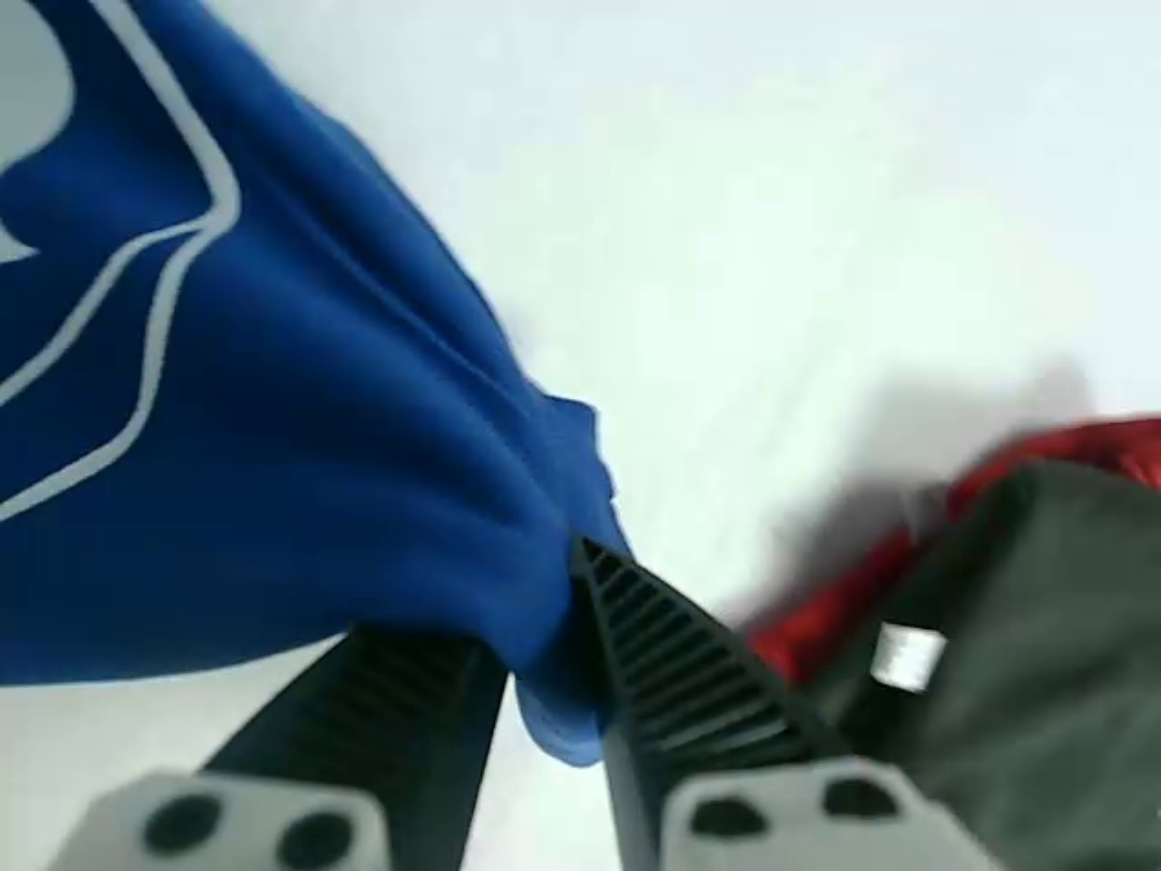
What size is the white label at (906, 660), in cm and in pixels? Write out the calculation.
Real size ~ 1.6 cm
Edges: (899, 689), (915, 627)
Apparent size = sqrt((915 - 899)**2 + (689 - 627)**2) = 64 px
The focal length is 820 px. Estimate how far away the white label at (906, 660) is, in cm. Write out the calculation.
Distance from the camera = focal length * real size / apparent size = 820 * 1.6 / 64 = 20.5 cm
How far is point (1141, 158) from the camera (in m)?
0.259
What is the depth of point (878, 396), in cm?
23.7
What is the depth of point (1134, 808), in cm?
21.2
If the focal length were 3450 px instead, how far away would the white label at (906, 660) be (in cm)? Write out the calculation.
Distance from the camera = focal length * real size / apparent size = 3450 * 1.6 / 64 = 86.2 cm
